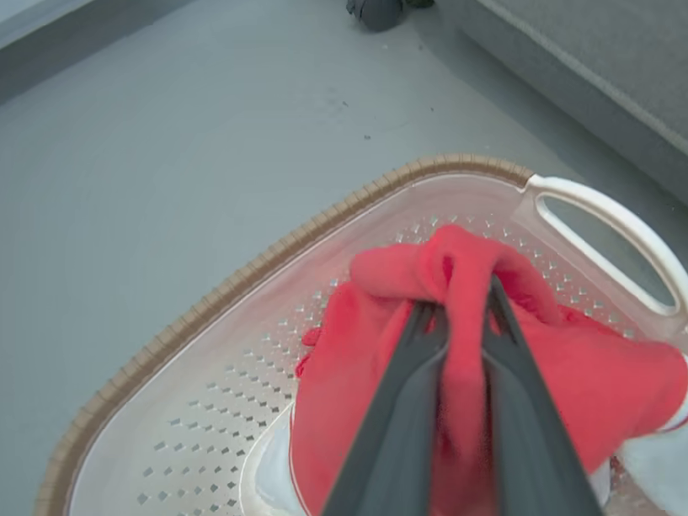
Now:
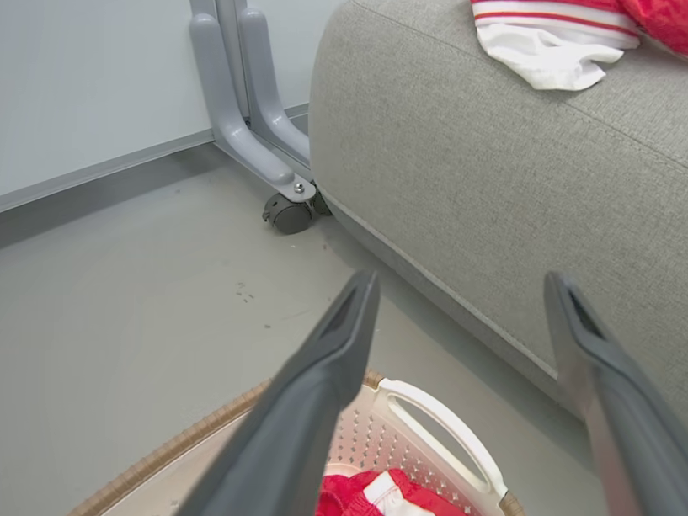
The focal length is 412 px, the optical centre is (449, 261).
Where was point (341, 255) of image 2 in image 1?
[441, 56]
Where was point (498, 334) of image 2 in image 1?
[663, 136]
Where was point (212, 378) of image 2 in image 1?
[315, 194]
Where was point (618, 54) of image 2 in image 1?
out of view
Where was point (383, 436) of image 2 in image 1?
[522, 250]
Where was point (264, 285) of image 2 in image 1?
[357, 93]
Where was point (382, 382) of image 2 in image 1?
[532, 179]
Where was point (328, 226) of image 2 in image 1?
[422, 21]
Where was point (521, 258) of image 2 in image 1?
out of view
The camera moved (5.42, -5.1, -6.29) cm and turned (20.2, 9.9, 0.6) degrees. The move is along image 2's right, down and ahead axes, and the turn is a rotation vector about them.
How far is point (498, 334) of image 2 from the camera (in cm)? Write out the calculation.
In image 1: (663, 136)
Lens distortion: small
Corrected for the turn = (663, 136) rotated by (-20.2, -9.9, -0.6) degrees = (572, 287)
Disparity in x = 572 − 498 = 74 px
Pixels from centre = 572 − 449 = 123 px
Depth = (focal length × move right − pixels from centre × move ahead) / disparity = (412 × 5.42 − 123 × (-6.29)) / 74 = (2233.04 − (-773.67)) / 74 = 3006.71 / 74 = 40.6 cm
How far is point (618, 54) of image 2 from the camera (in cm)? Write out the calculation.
In image 1: out of view, so can't triangulate
Estimated depth ≈ 29.6 cm
